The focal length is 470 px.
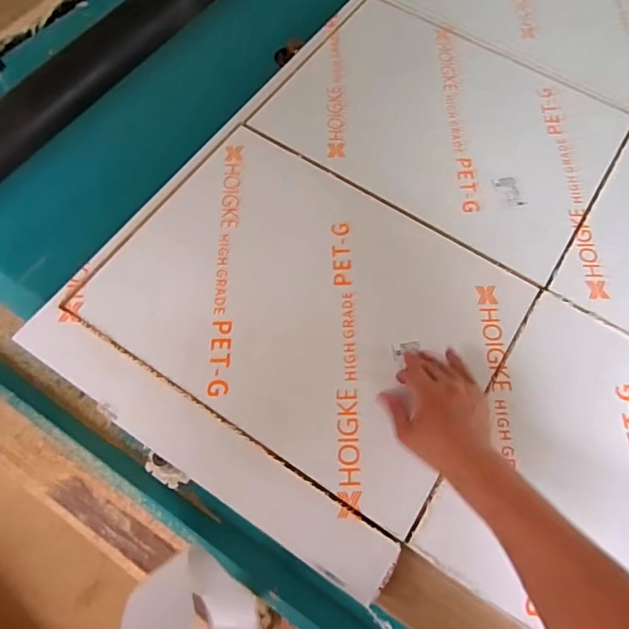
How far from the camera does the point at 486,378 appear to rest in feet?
1.778

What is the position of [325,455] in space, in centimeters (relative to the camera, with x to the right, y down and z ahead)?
(1.3, 15.3, 50.5)

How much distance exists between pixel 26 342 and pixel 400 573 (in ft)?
1.601

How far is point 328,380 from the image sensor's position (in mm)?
540

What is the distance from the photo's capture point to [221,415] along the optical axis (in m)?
0.521

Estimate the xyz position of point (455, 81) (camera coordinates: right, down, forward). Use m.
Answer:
(0.216, -0.356, 0.729)

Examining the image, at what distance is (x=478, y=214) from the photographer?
0.629 meters

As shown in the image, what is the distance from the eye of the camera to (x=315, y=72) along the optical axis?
2.404ft

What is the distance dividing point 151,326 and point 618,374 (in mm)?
551

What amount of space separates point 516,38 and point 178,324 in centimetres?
70.1

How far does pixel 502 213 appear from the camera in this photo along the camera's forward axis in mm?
631

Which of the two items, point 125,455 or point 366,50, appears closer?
point 125,455

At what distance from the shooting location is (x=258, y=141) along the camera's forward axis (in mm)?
679

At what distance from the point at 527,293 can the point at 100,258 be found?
0.539 m

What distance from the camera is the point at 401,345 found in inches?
21.84

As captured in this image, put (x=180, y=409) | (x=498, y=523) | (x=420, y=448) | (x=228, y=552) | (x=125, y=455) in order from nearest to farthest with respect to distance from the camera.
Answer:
(x=498, y=523), (x=420, y=448), (x=180, y=409), (x=228, y=552), (x=125, y=455)

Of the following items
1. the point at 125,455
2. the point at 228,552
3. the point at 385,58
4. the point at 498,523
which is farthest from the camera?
the point at 385,58

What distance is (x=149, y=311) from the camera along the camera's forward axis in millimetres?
576

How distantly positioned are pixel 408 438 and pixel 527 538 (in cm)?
13.5

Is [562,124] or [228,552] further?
[562,124]

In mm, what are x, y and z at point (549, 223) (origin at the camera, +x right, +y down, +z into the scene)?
(314, -120, 623)

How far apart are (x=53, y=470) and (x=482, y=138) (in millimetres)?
949

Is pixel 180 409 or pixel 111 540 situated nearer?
pixel 180 409
